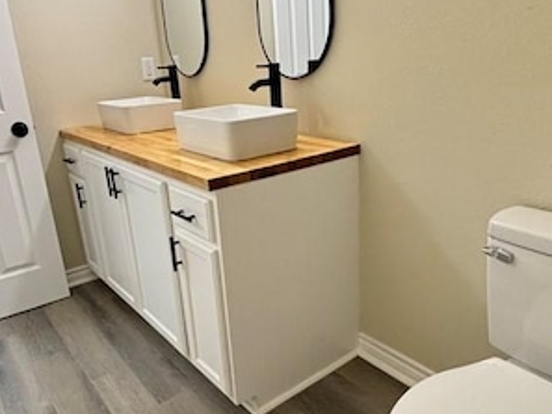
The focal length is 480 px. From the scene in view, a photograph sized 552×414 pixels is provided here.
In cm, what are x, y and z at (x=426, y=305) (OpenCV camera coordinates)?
(51, 33, 162)

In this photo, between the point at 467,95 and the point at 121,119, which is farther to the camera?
the point at 121,119

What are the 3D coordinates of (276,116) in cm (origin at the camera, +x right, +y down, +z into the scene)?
(0, -29, 157)

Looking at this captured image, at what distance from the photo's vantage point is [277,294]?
1.59 metres

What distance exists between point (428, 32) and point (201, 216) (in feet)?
2.77

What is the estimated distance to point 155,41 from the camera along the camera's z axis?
267cm

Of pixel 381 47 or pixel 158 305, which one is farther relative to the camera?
pixel 158 305

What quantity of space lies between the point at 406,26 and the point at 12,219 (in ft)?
6.40

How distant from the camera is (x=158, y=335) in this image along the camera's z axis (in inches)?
83.9

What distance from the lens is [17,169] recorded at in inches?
89.7

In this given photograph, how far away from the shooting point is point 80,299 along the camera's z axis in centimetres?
249

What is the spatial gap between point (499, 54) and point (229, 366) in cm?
120

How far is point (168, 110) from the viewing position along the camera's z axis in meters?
2.25

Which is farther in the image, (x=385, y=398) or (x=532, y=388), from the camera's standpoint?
(x=385, y=398)

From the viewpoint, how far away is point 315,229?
1.64 metres

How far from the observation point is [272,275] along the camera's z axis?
1.56m

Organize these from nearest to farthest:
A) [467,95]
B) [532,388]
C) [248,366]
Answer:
1. [532,388]
2. [467,95]
3. [248,366]

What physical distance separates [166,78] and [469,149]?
1745mm

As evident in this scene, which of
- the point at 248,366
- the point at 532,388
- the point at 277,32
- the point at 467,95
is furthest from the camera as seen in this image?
the point at 277,32

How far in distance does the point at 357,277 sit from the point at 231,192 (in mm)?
704

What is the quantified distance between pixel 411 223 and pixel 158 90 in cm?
173

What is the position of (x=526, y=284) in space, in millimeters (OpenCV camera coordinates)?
(605, 188, 1154)

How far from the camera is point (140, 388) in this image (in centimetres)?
180
